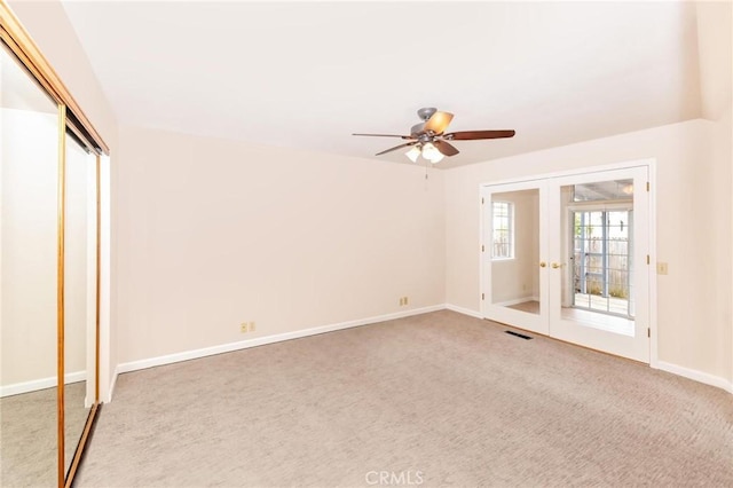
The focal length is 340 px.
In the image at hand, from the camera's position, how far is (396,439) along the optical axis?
227 cm

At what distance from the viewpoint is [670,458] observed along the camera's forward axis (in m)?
2.06

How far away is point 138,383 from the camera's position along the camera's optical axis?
310 centimetres

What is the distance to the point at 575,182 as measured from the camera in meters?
4.09

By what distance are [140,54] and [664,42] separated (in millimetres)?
3121

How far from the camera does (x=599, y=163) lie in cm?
386

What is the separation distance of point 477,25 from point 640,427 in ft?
9.44

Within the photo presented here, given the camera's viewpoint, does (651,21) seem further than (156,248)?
No

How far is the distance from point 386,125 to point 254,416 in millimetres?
2811

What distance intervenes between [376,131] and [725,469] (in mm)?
3587

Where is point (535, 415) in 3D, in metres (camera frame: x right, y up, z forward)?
(1.29, -1.30, 2.55)

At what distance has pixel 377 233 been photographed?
16.8 ft

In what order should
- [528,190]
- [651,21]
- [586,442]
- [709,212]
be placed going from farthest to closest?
[528,190]
[709,212]
[586,442]
[651,21]

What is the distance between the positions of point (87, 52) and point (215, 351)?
2.98 m

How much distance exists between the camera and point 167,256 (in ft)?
11.8

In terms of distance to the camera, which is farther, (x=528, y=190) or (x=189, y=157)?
(x=528, y=190)

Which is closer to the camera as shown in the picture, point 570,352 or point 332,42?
point 332,42

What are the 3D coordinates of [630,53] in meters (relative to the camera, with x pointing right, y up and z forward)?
(1.61, 1.16, 2.04)

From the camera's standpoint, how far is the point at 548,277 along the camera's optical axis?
440 centimetres

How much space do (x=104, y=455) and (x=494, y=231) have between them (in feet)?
16.1

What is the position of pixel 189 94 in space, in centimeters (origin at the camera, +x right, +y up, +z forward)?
(-140, 119, 266)

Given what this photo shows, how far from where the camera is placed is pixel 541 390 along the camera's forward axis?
9.70 ft

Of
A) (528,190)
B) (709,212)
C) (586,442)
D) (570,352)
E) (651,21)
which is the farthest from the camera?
(528,190)
